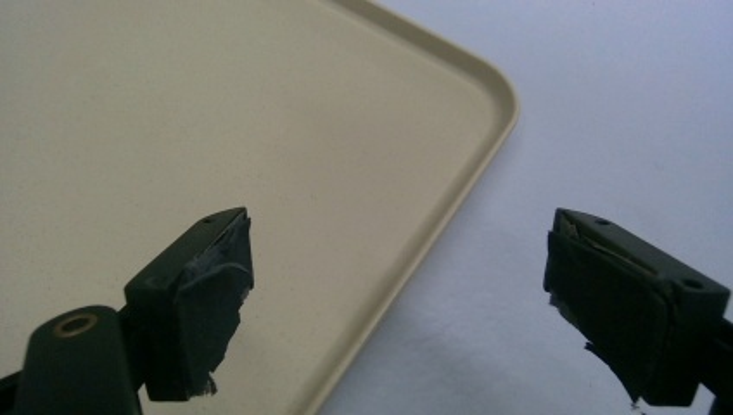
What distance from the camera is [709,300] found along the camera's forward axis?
6.0 centimetres

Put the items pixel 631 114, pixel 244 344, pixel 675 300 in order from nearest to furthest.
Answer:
1. pixel 675 300
2. pixel 244 344
3. pixel 631 114

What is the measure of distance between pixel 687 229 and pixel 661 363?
15.9 centimetres

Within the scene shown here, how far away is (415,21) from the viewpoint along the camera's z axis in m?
0.239

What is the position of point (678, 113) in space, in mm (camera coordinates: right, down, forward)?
(184, -55, 220)

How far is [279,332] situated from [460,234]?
0.088 metres

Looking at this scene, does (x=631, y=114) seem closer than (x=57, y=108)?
No

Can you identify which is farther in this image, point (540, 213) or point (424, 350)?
point (540, 213)

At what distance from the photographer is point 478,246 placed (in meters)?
0.169

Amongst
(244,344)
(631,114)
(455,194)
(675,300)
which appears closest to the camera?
(675,300)

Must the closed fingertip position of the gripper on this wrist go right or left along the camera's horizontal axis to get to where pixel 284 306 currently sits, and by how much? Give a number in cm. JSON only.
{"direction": "left", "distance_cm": 4.1}

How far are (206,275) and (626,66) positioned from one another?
0.903 feet

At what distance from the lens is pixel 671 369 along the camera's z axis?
0.065 meters

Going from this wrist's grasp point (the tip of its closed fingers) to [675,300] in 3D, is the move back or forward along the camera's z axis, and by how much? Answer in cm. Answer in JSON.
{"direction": "back", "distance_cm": 5.0}

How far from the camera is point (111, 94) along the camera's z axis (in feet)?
0.616

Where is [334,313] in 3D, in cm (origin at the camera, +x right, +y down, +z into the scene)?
(-1.2, 4.2, 14.9)

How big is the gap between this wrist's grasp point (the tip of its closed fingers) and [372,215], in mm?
57

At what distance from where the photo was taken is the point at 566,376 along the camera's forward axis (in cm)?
14.6

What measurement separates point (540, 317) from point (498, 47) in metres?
0.165

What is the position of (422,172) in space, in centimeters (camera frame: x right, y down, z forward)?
(2.7, -1.7, 18.1)

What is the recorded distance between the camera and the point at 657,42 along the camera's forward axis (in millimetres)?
252

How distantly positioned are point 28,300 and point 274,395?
10.0 cm

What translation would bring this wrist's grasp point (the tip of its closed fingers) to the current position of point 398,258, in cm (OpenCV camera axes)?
(0.5, 1.5, 4.7)

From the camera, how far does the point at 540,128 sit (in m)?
0.204

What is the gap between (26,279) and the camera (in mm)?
144

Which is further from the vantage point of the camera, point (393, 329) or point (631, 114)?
point (631, 114)

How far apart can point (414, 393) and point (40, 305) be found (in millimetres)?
144
